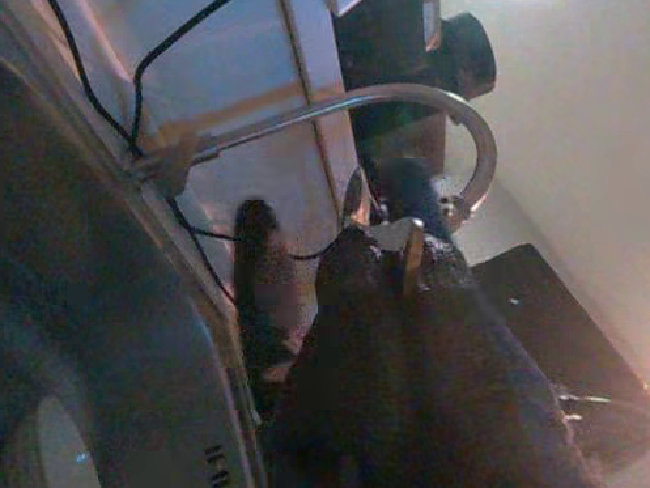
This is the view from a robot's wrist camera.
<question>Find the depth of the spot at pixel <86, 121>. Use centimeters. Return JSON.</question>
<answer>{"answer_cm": 43.3}</answer>
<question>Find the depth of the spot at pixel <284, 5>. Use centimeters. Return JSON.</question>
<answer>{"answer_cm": 47.2}</answer>
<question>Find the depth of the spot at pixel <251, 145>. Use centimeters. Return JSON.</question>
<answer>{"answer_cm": 60.4}</answer>
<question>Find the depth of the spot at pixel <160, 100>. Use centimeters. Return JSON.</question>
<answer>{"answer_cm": 51.6}</answer>
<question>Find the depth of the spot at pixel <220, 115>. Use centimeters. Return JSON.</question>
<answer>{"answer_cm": 54.7}</answer>
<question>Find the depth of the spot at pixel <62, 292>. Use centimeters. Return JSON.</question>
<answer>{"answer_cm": 52.4}</answer>
